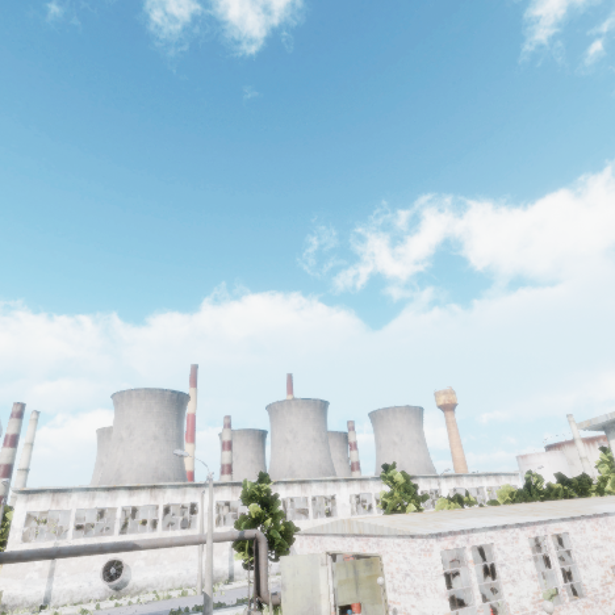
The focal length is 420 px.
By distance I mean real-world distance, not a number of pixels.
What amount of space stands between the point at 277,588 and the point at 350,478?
19063 millimetres

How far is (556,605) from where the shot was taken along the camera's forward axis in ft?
72.6

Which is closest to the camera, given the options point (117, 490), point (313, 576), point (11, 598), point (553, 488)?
point (313, 576)

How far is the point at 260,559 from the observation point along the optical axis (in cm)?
2896

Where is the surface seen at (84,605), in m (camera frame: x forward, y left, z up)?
(37.62, 20.05, -26.82)

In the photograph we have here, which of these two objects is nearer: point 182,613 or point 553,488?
point 182,613

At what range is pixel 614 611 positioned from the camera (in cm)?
2291

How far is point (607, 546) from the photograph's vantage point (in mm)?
24845

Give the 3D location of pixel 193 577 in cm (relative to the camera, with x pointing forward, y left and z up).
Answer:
(4308, 1171, -2783)

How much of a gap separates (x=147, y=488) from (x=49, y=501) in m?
8.95

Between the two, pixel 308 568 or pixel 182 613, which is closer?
pixel 308 568

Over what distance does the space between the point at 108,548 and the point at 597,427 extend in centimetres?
2636

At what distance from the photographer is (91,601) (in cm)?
3840

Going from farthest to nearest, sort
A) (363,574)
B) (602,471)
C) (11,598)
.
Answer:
1. (602,471)
2. (11,598)
3. (363,574)

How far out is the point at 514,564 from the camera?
68.9 feet

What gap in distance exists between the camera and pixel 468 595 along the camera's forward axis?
2290 cm

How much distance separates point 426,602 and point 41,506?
3742cm

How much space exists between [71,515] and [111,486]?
4014 mm

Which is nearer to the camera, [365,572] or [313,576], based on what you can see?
[365,572]

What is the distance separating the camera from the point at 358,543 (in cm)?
2330

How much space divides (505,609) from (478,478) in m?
52.2

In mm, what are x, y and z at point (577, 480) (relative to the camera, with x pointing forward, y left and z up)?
(52619, -33749, -21686)

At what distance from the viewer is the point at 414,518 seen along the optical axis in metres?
24.0
